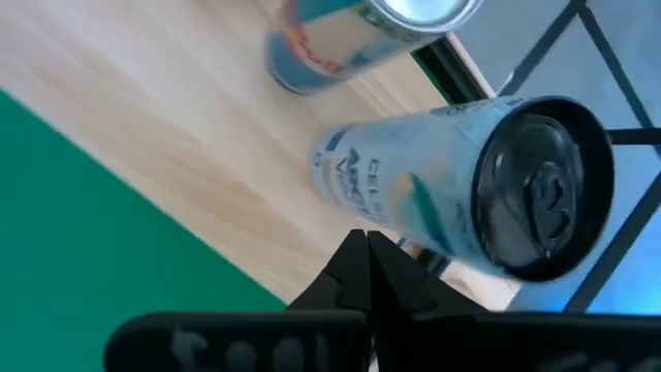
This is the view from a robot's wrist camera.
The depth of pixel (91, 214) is 20.4 centimetres.
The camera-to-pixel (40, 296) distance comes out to 20.0 centimetres.
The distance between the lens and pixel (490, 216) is 9.6 centimetres.
